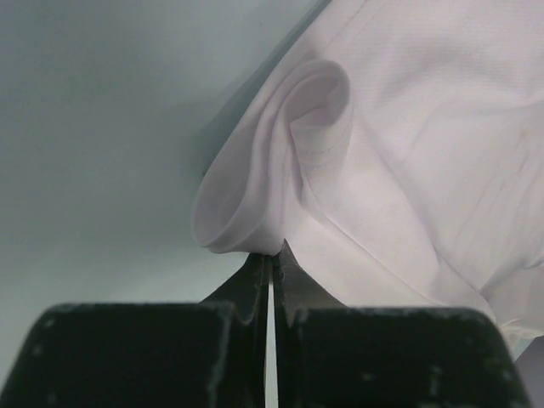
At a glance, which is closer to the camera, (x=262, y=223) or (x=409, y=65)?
(x=262, y=223)

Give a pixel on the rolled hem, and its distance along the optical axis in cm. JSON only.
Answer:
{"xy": [280, 153], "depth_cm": 13.9}

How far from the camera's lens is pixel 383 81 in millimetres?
156

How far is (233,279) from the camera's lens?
98 mm

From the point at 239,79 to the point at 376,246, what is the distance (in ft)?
0.44

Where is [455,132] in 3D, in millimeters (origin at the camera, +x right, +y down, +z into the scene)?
(113, -47, 207)

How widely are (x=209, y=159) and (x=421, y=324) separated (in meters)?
0.11

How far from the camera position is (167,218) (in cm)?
13.0

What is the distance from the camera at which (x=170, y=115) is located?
11.3 cm

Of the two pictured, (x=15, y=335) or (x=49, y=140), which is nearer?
(x=49, y=140)

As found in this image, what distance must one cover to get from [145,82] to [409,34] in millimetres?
119

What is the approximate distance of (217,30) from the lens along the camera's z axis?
10.9 cm

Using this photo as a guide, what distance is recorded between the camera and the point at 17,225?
104mm

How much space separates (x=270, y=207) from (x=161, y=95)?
0.191 ft

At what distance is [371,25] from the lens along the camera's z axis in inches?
5.48

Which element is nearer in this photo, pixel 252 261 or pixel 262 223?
pixel 252 261

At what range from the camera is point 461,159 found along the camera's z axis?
8.85 inches

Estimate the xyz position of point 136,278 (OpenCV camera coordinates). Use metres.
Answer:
(-0.056, 0.029, 0.134)
